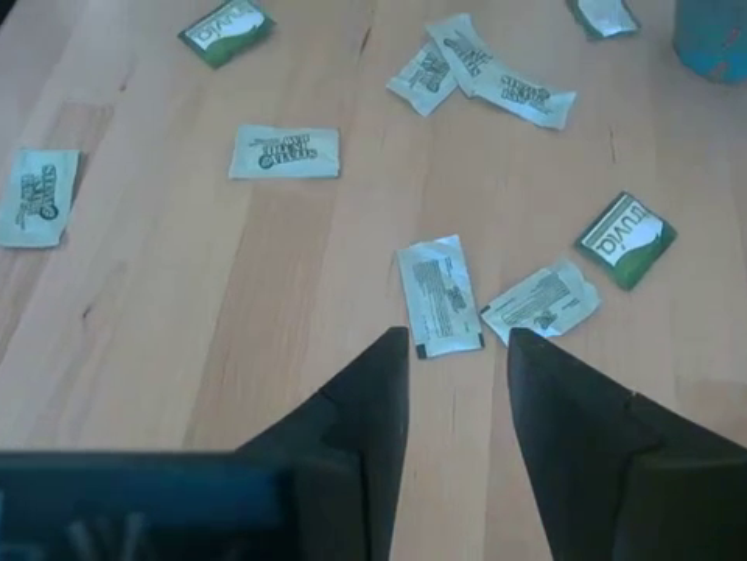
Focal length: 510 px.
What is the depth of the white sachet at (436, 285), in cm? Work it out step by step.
True span ≈ 6.1 cm
Edge pixels: (428, 240), (450, 352)
Apparent span = √((450 − 428)² + (352 − 240)²) = 114 px
Depth = focal length × true span / apparent span = 510 × 6.1 / 114 = 27.3 cm
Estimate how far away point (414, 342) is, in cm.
25.6
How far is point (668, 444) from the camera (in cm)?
6.0
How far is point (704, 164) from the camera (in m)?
0.313
